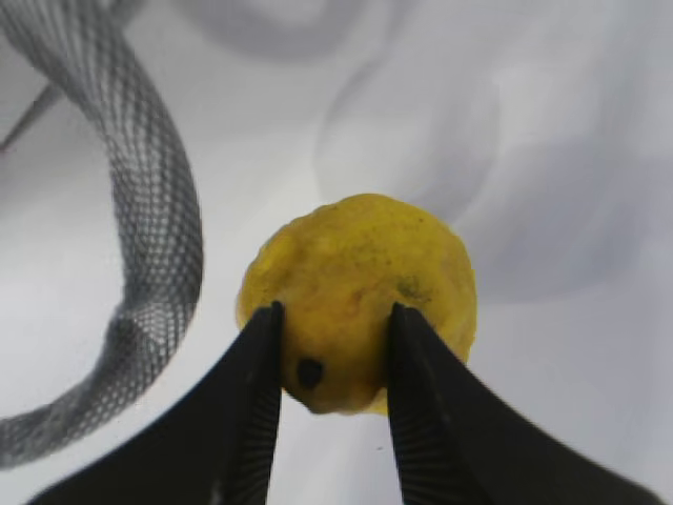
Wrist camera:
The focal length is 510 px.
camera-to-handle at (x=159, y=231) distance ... 11 cm
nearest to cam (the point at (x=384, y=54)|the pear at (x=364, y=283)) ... The pear at (x=364, y=283)
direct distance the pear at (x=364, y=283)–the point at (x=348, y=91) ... 14 cm
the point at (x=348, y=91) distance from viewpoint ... 24 cm
